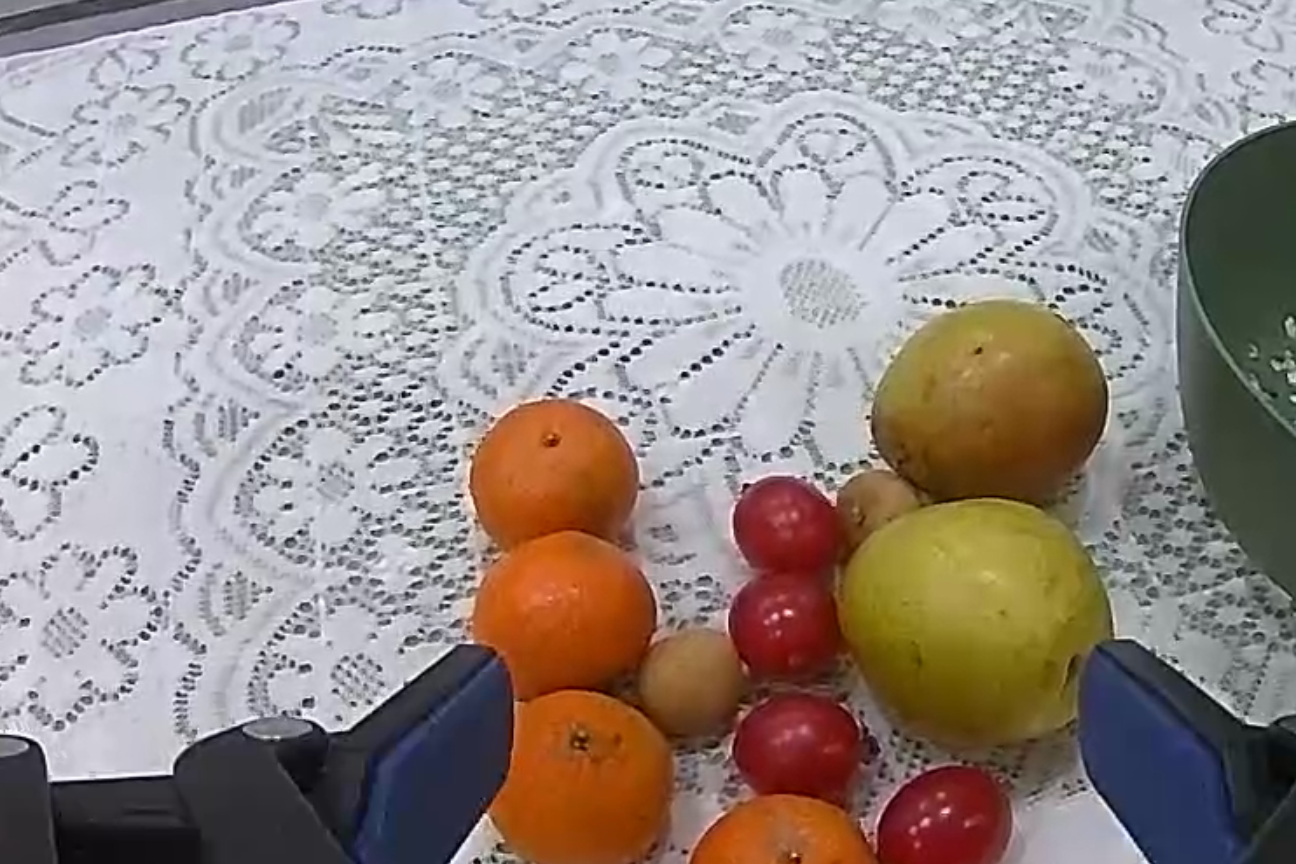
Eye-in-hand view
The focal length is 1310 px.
Side to side, the width of the small brown fruit seen at 696,685 is about 0.027 meters.
The orange seen at 589,772 and the small brown fruit seen at 696,685 are 0.043 meters apart.
